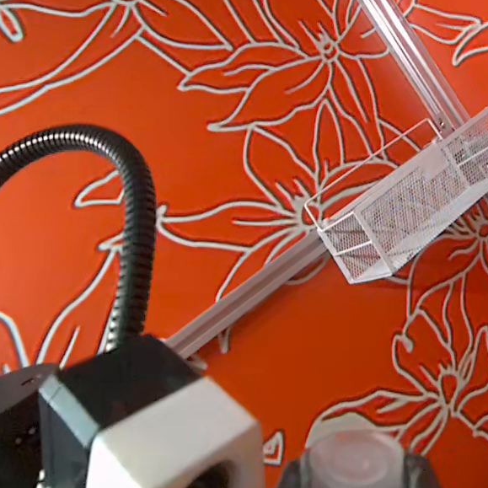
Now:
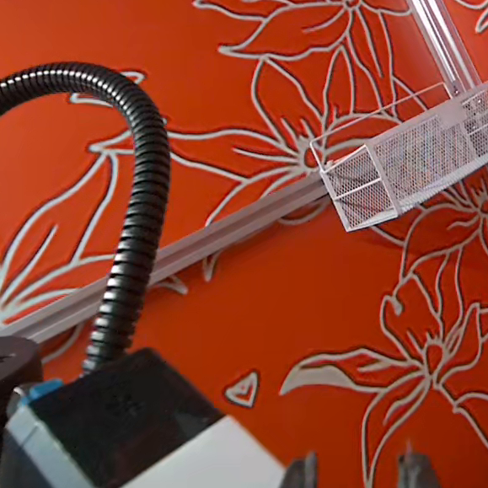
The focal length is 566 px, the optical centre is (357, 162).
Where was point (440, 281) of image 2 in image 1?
[447, 311]
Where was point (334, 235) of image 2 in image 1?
[339, 288]
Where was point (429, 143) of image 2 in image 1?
[419, 186]
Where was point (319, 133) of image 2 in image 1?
[313, 190]
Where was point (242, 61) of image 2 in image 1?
[231, 134]
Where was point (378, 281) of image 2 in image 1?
[386, 323]
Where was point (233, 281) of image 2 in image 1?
[249, 349]
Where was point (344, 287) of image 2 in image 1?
[354, 335]
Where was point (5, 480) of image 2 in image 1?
on the gripper
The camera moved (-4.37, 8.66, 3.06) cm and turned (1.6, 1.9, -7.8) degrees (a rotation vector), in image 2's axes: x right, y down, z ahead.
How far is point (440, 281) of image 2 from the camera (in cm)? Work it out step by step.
Same point in image 1: (447, 311)
Lens distortion: small, but non-square pixels can throw off triangulation
Depth ~ 80.7 cm
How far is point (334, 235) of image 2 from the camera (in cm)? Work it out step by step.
Same point in image 1: (339, 288)
Lens distortion: small, but non-square pixels can throw off triangulation
Depth ~ 75.3 cm
